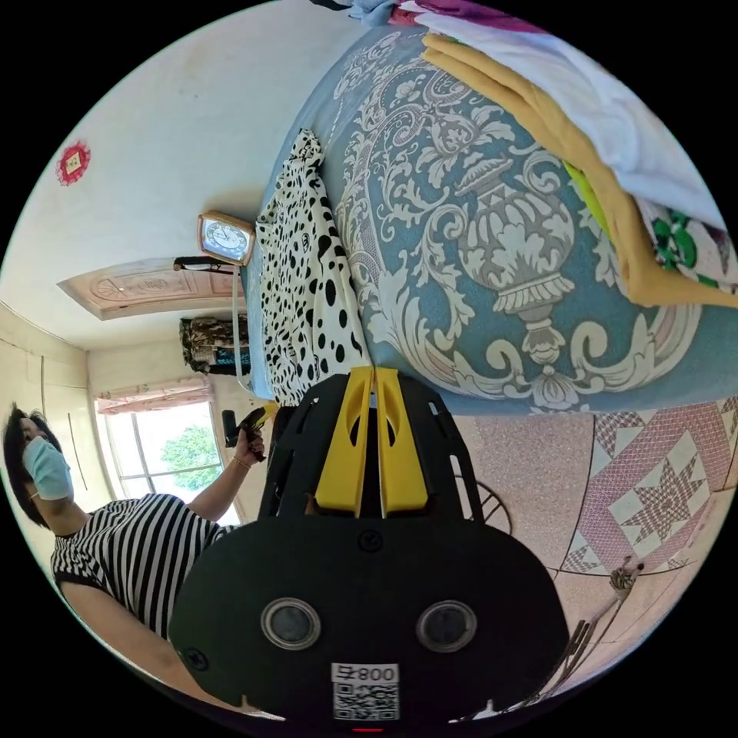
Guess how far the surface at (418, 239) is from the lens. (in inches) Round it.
~6 inches
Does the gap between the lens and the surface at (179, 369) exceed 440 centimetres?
no
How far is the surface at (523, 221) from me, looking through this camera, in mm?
~83 millimetres
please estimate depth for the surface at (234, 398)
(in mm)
~3073 millimetres
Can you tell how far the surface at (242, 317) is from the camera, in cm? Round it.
~241 centimetres
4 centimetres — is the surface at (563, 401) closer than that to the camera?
no
